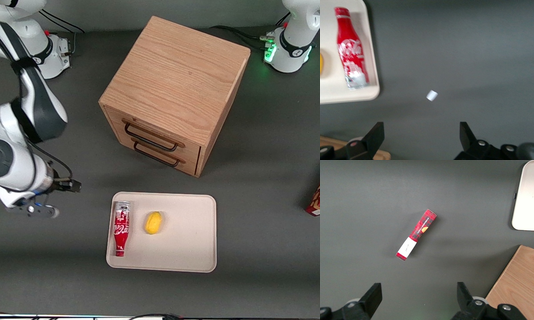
range to the point at 472,83 (millimetres) = 378
depth to the tray at 340,91 (millimetres) = 360
spatial distance the point at 452,106 to the tray at 340,91 (millimetres) = 326
distant one of the point at 431,121, the point at 489,20 = point at 431,121
real distance the point at 452,81 to the point at 472,83 (millimetres) = 58
distance from camera to the point at 452,106 (millimetres) = 391
the point at 440,35 range from camera (millimetres) = 343
